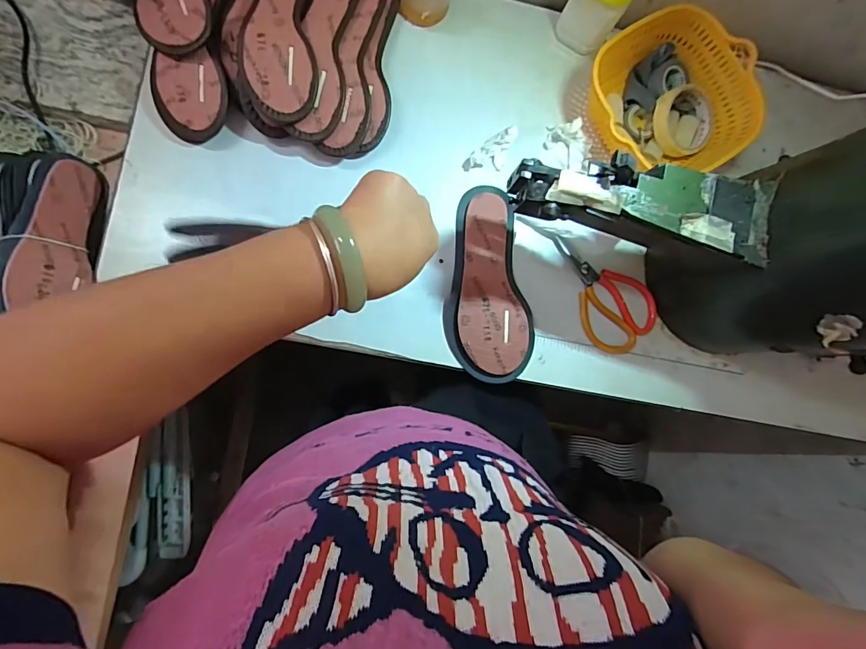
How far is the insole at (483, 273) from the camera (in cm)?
58.1
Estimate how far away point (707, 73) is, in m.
0.548
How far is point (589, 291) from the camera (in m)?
0.593
